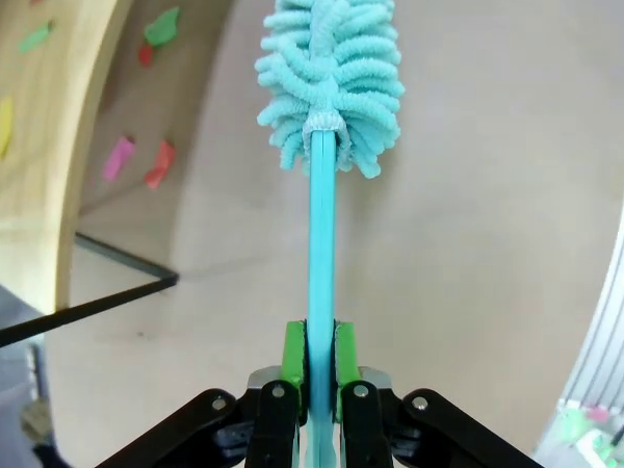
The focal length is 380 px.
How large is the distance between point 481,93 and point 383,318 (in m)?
0.213

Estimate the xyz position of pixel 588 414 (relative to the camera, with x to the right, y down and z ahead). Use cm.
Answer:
(39.3, 25.6, 38.9)

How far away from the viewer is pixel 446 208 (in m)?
0.299

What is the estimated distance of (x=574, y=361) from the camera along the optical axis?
0.913 ft

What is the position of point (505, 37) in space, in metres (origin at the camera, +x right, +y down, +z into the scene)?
(0.174, -0.177, 0.276)

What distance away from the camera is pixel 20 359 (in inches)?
66.31

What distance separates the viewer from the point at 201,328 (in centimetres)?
35.5

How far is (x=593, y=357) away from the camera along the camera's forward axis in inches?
15.57

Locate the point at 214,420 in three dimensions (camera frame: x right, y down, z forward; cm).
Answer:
(-2.6, 4.9, 8.9)

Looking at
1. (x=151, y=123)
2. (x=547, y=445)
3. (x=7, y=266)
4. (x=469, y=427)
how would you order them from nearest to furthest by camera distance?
(x=469, y=427), (x=7, y=266), (x=151, y=123), (x=547, y=445)

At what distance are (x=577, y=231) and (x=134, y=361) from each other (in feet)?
1.542

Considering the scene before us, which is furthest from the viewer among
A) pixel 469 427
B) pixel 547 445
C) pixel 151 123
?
pixel 547 445

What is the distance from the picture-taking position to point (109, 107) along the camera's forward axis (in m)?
0.369

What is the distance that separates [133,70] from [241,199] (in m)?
0.203

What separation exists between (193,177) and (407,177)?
19.6cm

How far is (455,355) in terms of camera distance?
30.4 centimetres

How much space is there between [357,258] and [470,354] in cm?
13.3

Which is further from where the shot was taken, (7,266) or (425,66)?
(425,66)

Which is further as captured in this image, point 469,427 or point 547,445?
point 547,445

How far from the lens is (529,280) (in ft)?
0.940

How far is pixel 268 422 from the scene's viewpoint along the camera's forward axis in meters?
0.088

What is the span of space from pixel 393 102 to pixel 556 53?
0.255m
